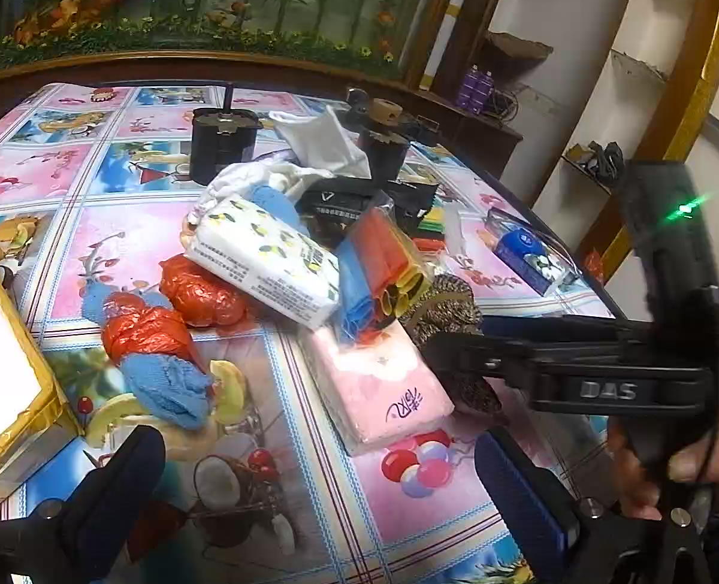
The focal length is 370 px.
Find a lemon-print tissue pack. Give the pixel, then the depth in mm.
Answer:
(273, 264), 160 mm

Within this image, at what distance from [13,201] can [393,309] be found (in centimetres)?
32.8

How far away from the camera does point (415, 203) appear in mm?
253

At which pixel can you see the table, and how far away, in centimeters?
(172, 225), 24.7 centimeters

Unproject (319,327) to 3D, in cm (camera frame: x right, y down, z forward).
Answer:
(-2.0, 1.7, 18.0)

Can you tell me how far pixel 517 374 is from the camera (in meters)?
0.147

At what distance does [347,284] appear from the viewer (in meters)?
0.181

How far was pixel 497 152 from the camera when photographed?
163.5 cm

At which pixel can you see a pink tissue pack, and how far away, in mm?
(380, 390), 167 mm

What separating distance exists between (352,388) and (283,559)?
0.269 feet

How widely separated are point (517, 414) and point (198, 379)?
0.637 ft

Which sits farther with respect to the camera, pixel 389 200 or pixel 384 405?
pixel 389 200

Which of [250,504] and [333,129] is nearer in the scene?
[250,504]

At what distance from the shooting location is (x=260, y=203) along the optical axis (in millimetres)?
213

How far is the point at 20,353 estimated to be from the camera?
0.096 m

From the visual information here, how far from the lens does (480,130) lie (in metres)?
1.514

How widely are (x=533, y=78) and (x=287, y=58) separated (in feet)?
3.888

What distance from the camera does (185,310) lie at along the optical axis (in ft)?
0.540

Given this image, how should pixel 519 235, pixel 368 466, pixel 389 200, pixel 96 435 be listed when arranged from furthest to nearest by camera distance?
pixel 519 235, pixel 389 200, pixel 368 466, pixel 96 435

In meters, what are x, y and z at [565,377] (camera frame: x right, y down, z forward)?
(0.080, 0.031, 0.124)
